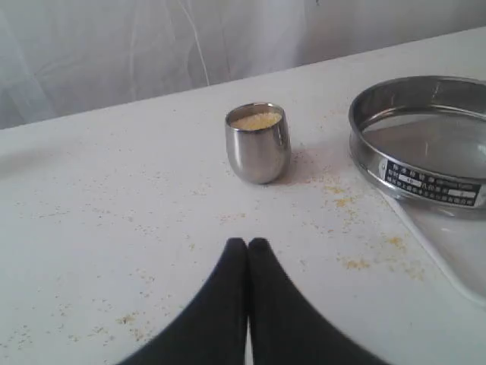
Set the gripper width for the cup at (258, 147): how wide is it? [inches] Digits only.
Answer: 2.7
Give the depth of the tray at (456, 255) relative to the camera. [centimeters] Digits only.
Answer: 31.2
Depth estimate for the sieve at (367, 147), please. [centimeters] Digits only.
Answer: 36.4
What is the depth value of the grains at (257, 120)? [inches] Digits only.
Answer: 16.4
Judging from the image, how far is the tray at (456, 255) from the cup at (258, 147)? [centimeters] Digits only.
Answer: 19.9
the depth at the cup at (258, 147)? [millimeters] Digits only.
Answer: 386
